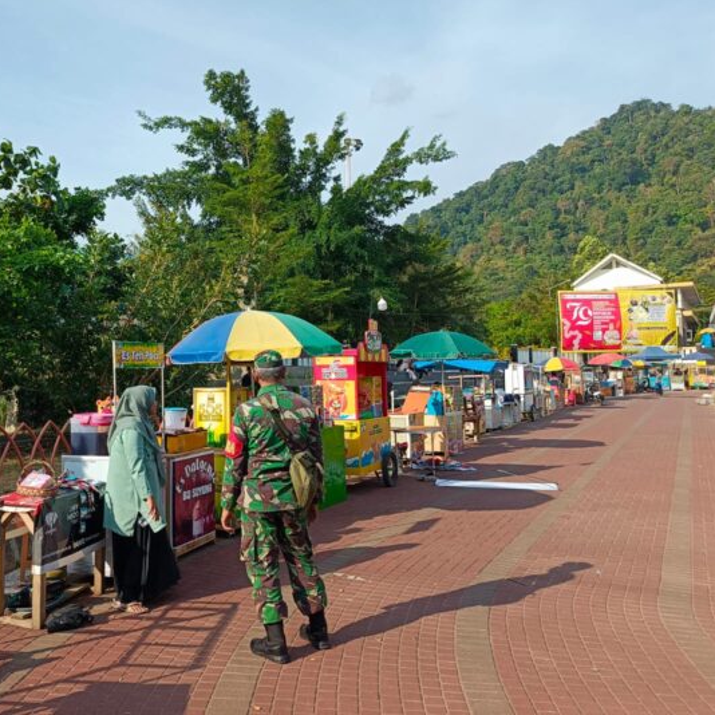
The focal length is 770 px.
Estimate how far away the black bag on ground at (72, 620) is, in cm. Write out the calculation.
Opposite edges: (45, 627), (92, 614)
Physical size ≈ 33.3 cm
Size in the image = √((92 − 45)² + (627 − 614)²) = 49 px
Depth = focal length × physical size / size in the image = 770 × 33.3 / 49 = 523.3 cm
